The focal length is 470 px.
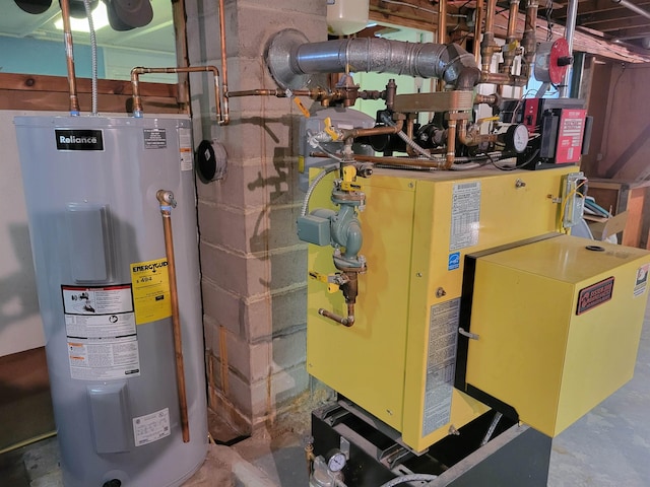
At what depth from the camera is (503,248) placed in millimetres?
1052

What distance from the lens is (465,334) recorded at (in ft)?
3.32

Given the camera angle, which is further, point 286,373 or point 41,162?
point 286,373

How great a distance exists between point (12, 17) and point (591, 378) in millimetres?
3476

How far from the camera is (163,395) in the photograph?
5.02ft

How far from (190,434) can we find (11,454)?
2.41 ft

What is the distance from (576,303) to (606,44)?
395cm

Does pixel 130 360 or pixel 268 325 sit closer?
pixel 130 360

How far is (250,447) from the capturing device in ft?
5.91

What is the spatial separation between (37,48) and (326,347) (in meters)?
2.30

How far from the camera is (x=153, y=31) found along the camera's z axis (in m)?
3.77

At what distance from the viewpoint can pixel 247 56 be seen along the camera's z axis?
5.12 ft

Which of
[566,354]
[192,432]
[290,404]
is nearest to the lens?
[566,354]

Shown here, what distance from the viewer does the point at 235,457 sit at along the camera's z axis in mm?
1736

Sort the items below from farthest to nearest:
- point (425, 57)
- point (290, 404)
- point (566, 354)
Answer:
point (290, 404) > point (425, 57) > point (566, 354)

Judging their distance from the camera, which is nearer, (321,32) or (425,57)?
(425,57)

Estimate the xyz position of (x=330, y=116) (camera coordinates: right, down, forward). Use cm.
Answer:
(2, -43, 161)

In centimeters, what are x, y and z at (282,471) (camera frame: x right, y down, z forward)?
(-15, 82, 170)

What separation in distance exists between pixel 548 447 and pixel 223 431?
4.08 feet

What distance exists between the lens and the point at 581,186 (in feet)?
4.00

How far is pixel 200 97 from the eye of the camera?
1.78 m

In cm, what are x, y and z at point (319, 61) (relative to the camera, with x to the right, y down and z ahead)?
(-2, -57, 150)

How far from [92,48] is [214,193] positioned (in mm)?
619
